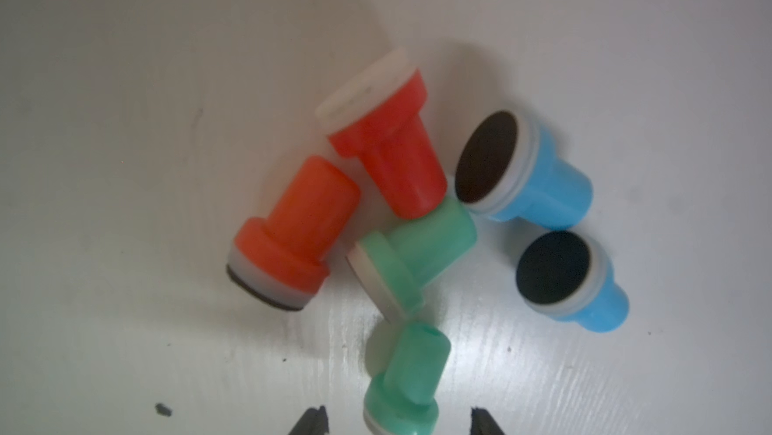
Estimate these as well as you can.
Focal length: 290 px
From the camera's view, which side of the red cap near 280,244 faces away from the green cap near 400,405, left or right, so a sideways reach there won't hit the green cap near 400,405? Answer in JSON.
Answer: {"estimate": "left"}
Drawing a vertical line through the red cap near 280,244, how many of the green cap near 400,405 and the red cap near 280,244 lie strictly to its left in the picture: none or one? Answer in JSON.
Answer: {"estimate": "none"}
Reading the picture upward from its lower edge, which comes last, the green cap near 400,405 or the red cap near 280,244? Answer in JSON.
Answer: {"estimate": "the red cap"}
